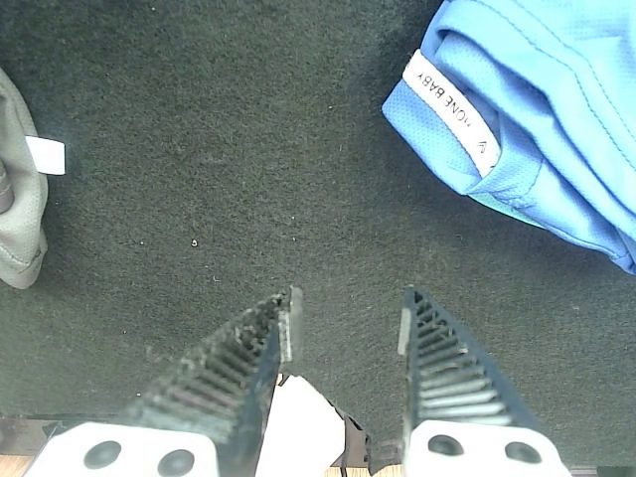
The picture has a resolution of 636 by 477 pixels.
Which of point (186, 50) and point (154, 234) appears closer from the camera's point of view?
point (186, 50)

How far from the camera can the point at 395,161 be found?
211 mm

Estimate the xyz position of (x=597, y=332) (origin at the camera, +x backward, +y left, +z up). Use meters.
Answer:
(-0.249, -0.156, -0.055)

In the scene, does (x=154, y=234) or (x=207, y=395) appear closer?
(x=207, y=395)

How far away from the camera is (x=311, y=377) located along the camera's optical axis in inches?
10.65

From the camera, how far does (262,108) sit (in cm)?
20.2

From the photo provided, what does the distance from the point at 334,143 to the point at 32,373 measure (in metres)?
0.240

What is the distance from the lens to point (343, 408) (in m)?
0.279

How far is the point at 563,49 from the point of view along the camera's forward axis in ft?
0.473

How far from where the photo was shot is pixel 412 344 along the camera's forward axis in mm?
105

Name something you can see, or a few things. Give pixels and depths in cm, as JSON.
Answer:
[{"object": "printed label", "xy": [453, 113], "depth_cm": 16.4}]

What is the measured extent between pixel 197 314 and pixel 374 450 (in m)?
0.146

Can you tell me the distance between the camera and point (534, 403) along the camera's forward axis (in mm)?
276

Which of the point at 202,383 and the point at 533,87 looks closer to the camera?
the point at 202,383

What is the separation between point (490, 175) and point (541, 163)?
0.067ft

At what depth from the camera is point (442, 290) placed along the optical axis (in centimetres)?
24.1

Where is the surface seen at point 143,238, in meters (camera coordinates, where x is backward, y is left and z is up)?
(-0.235, 0.089, -0.002)

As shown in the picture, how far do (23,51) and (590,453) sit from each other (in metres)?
0.393
